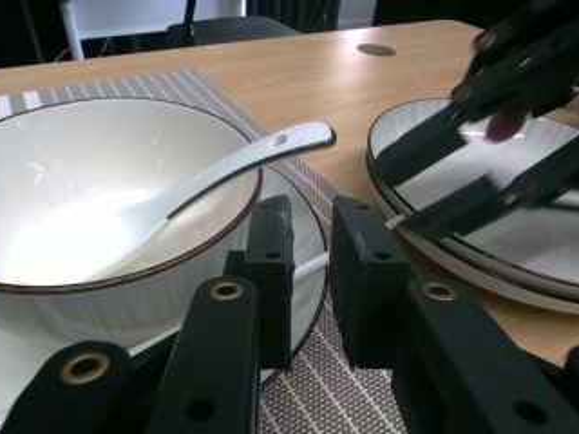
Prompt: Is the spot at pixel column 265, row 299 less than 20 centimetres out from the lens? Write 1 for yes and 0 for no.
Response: 1

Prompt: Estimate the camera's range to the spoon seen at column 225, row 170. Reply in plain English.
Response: 14.5 centimetres, roughly.

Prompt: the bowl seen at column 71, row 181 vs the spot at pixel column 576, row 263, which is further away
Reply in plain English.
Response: The spot at pixel column 576, row 263 is the more distant one.

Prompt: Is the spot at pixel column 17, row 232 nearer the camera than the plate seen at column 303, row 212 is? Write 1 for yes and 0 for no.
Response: 1

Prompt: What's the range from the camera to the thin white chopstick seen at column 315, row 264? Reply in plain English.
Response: Around 16.7 centimetres.

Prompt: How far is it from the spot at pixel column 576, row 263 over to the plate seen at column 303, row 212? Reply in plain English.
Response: Looks like 15.2 centimetres.

